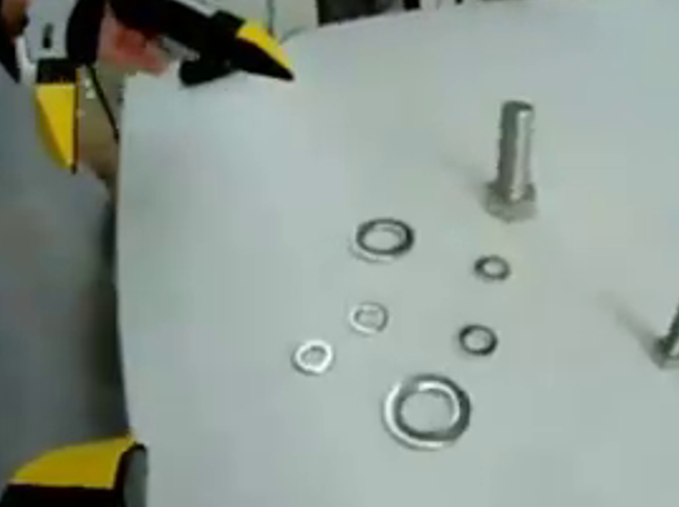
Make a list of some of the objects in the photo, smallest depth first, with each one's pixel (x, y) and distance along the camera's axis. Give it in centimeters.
1. silver metal washer: [420, 384], 23.1 cm
2. silver metal washer: [311, 356], 24.1 cm
3. silver metal washer: [473, 339], 25.1 cm
4. silver metal washer: [367, 319], 25.9 cm
5. silver metal washer: [382, 238], 30.4 cm
6. silver metal bolt: [511, 195], 31.1 cm

